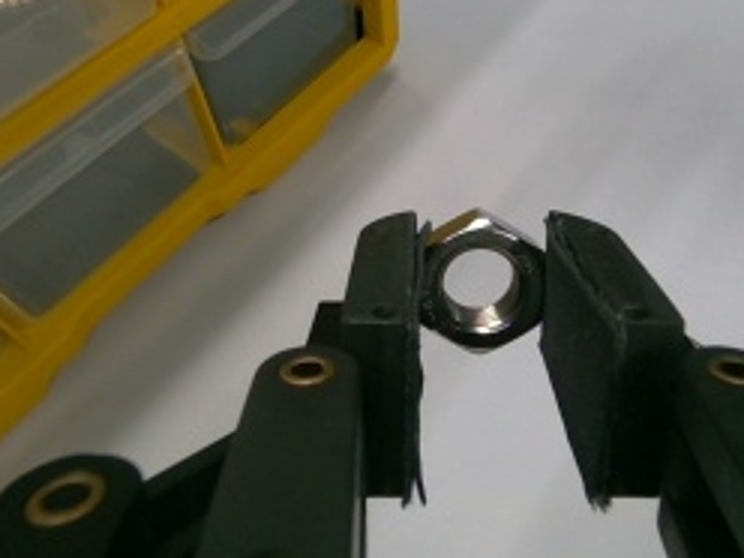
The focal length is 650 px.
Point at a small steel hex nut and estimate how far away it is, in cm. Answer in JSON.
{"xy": [478, 328], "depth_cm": 9.5}
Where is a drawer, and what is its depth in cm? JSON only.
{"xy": [49, 217], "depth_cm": 25.6}
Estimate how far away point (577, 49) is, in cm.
41.3
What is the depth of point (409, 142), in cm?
36.8
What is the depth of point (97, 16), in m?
0.228
